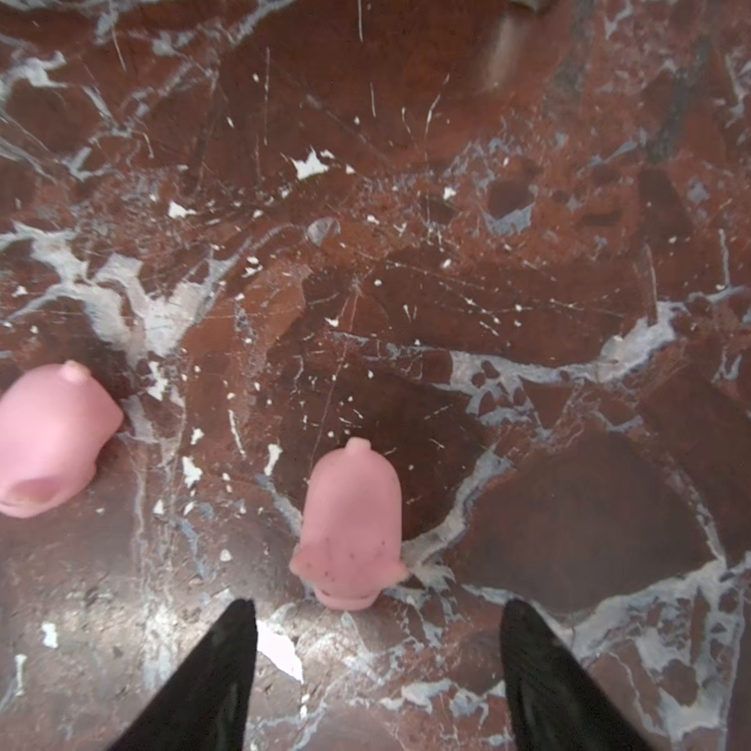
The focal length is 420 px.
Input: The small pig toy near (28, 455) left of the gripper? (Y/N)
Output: Y
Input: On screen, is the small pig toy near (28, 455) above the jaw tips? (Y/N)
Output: Y
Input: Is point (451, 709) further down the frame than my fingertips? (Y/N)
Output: Y
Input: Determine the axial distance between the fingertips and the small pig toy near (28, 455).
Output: 3.9 cm
